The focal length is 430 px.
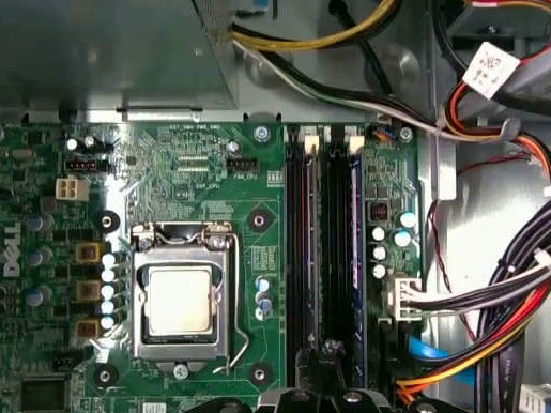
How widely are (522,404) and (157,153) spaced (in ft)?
0.648

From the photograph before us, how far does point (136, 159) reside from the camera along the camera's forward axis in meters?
0.214

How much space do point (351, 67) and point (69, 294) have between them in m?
0.185

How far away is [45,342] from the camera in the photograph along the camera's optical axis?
0.210 meters

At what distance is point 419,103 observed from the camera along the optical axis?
0.222 metres

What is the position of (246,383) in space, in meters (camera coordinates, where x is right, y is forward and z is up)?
(-0.014, 0.208, -0.086)

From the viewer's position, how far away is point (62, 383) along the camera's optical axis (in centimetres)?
20.9

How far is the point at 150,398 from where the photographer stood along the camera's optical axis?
209 mm

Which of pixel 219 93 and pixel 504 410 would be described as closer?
pixel 504 410

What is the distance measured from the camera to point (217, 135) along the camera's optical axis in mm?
214

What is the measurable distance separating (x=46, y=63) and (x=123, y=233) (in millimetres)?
85

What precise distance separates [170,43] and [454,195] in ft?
0.510

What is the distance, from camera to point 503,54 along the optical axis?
5.19 inches

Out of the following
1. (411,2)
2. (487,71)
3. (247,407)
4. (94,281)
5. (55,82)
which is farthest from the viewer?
(411,2)

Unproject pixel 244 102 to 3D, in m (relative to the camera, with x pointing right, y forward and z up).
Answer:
(-0.016, 0.224, 0.055)

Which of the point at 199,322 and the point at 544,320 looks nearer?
the point at 199,322

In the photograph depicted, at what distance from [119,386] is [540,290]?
0.193 m

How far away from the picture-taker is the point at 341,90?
0.210m

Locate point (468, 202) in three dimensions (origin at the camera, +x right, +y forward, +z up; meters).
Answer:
(0.105, 0.227, 0.002)

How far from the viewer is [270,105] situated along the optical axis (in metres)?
0.224

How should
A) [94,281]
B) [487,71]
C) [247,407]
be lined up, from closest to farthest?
[247,407] < [487,71] < [94,281]

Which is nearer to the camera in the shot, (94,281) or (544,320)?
(94,281)

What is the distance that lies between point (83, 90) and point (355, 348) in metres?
0.171
